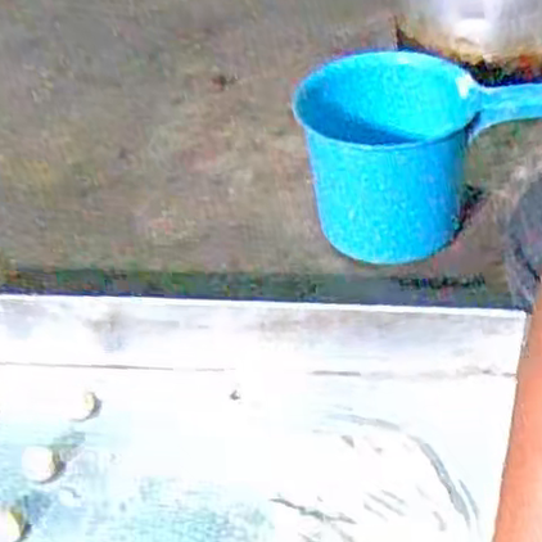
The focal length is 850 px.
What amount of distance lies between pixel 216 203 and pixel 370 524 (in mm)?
362

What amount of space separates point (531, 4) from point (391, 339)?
38.5 cm

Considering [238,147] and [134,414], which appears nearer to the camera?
[134,414]

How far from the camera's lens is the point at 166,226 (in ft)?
2.491

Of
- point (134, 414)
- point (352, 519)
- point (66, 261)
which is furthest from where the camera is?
point (66, 261)

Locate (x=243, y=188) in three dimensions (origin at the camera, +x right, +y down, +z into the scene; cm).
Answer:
(-2.3, -7.2, 76.9)

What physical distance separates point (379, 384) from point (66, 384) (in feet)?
0.715

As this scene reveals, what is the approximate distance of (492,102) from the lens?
0.629 meters

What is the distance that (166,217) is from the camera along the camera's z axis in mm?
761

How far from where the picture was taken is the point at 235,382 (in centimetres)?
58.8

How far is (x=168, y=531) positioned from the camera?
508 millimetres

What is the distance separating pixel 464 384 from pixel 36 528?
293mm

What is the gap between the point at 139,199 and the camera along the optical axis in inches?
30.14

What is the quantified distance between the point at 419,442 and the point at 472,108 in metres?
0.256

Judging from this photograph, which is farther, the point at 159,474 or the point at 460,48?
the point at 460,48

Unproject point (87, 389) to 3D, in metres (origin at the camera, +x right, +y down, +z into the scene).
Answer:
(-0.125, 0.082, 0.594)

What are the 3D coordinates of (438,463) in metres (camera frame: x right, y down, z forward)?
(0.107, 0.122, 0.525)

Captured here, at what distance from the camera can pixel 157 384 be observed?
0.605 metres

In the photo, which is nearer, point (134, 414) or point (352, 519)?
point (352, 519)

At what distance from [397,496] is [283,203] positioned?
323 mm

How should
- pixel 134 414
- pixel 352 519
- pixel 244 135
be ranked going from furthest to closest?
pixel 244 135, pixel 134 414, pixel 352 519

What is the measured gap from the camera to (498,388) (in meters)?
0.568

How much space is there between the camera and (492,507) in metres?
0.496
